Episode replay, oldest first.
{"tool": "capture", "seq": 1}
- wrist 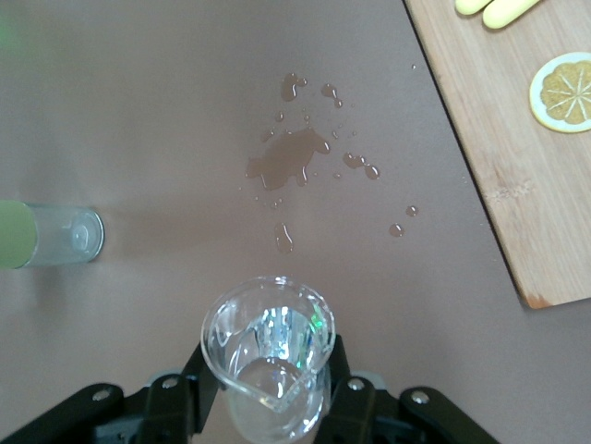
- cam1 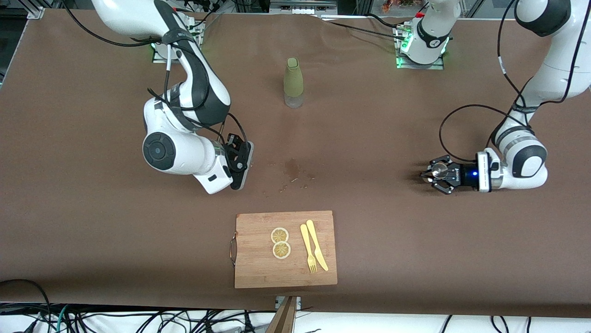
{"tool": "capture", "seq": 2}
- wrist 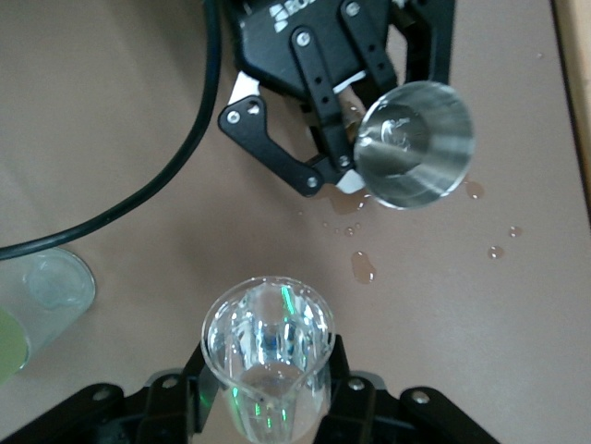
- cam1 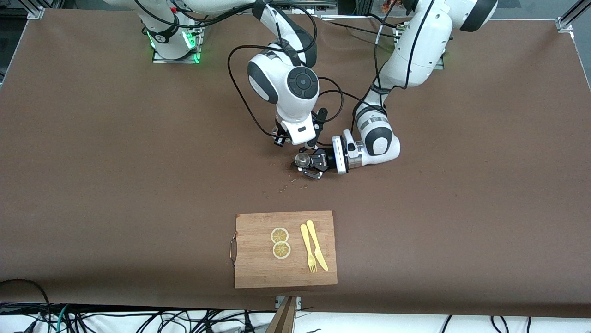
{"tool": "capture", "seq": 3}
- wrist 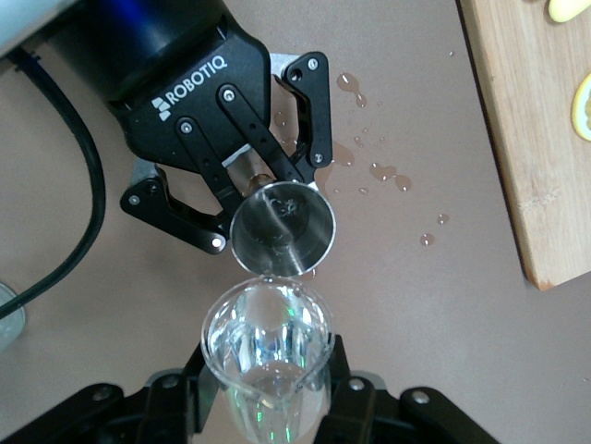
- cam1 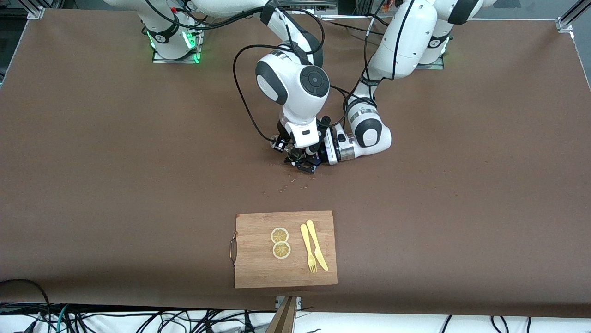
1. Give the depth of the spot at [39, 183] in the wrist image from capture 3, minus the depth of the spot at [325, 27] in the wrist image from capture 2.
13.0 cm
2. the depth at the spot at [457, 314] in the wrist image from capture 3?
~34.7 cm
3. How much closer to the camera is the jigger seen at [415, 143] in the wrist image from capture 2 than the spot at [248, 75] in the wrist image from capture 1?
21.6 cm
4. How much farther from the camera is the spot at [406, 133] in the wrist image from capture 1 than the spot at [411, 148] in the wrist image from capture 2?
15.8 cm
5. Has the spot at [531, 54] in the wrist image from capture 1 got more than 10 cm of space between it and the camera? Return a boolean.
true
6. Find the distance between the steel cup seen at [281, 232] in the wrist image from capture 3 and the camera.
~15.7 cm
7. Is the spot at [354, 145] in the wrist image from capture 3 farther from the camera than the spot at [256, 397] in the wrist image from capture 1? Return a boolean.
true
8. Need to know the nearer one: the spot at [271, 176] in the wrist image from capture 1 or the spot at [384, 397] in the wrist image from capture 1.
the spot at [384, 397] in the wrist image from capture 1
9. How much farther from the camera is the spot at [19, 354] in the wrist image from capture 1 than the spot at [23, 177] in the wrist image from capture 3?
22.7 cm
